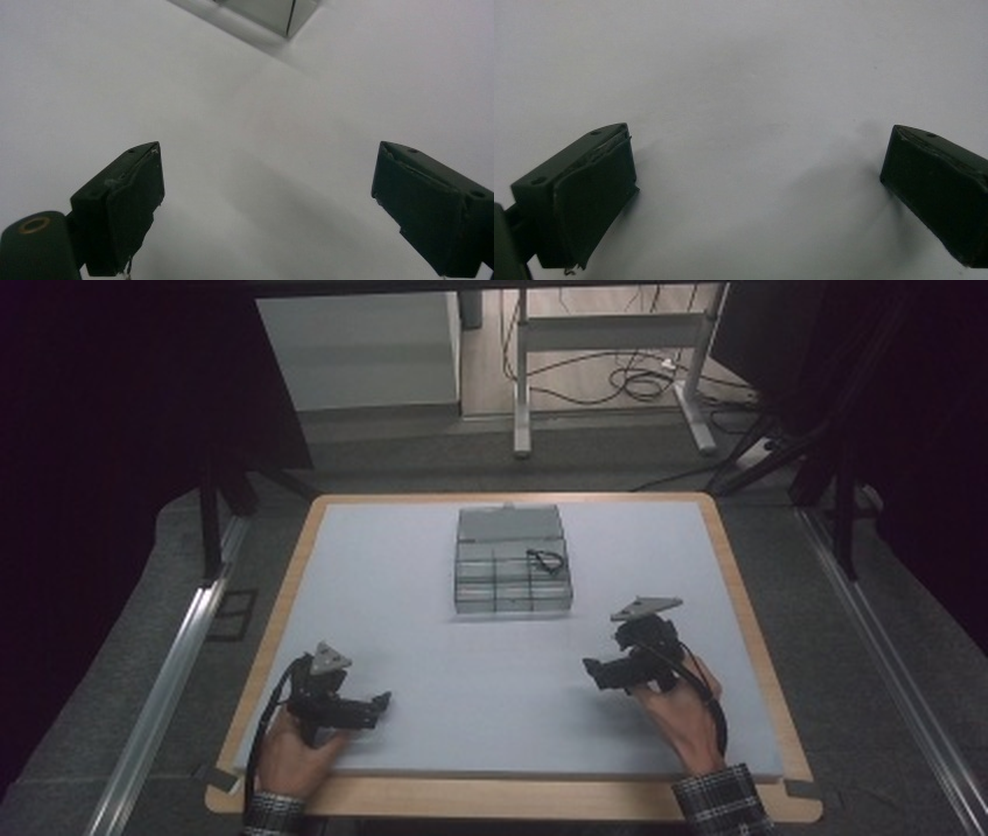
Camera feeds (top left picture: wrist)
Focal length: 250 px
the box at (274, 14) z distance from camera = 181 mm
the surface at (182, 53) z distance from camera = 175 mm
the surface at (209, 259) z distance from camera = 126 mm
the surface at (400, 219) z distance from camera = 80 mm
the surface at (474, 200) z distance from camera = 58 mm
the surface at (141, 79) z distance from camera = 167 mm
